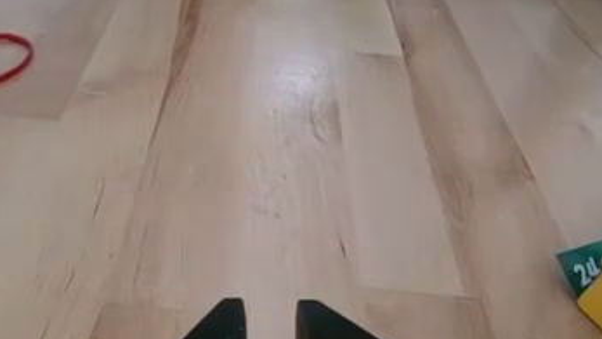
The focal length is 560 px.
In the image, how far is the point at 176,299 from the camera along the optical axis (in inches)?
7.57

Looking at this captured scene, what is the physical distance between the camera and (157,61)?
0.319 meters

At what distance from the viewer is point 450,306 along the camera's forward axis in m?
0.213

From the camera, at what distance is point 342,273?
21.6 cm

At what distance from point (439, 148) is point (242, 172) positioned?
0.339 ft

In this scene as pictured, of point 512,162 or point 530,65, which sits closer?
point 512,162

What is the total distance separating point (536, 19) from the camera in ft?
1.456

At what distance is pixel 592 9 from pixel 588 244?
0.283 meters

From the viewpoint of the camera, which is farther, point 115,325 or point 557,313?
point 557,313

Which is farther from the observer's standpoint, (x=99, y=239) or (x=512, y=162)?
(x=512, y=162)

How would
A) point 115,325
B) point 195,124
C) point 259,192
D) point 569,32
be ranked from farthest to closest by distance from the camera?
point 569,32 → point 195,124 → point 259,192 → point 115,325

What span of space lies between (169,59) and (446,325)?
0.690 feet

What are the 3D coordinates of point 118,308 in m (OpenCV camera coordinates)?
(-0.063, 0.048, 0.185)

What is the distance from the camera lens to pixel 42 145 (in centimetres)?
24.7

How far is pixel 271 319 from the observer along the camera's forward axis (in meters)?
0.194

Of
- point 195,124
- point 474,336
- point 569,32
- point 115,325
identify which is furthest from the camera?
point 569,32

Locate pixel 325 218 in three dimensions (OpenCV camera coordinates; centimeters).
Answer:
(0.9, 2.1, 24.0)

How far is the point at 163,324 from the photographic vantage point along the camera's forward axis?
0.602 ft

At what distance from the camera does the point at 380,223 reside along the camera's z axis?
0.243 m

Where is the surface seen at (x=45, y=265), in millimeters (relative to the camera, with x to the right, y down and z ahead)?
(-94, 35, 194)

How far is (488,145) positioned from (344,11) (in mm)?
158

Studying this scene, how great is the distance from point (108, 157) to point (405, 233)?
5.28 inches

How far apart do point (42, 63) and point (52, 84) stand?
2.4 centimetres
